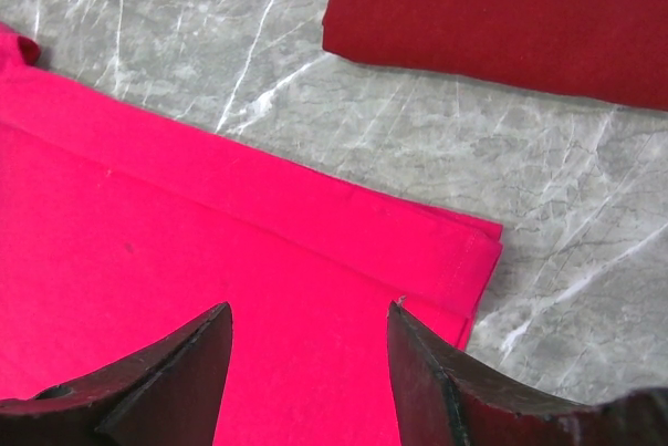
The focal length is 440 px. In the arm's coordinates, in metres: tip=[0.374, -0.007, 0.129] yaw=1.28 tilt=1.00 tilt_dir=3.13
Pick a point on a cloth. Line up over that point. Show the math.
Cloth: at (116, 219)
Where the gripper would land: (394, 304)
Gap right in the picture ≈ -0.222 m
Gap up in the picture ≈ 0.063 m
Picture right, in the arm's axes = (cos(yaw), sin(yaw)) = (cos(1.28), sin(1.28)) = (0.287, 0.958)
Picture up, in the arm's axes = (-sin(yaw), cos(yaw)) = (-0.958, 0.287)
Move = gap right · picture right + gap up · picture up = -0.222 · (0.287, 0.958) + 0.063 · (-0.958, 0.287) = (-0.124, -0.195) m
Target = tip + move = (0.374, -0.007) + (-0.124, -0.195) = (0.250, -0.202) m
Length of the move = √((-0.124)² + (-0.195)²) = 0.231 m
Lined up already (within 0.02 m)? 0.231 ≥ 0.02, so no
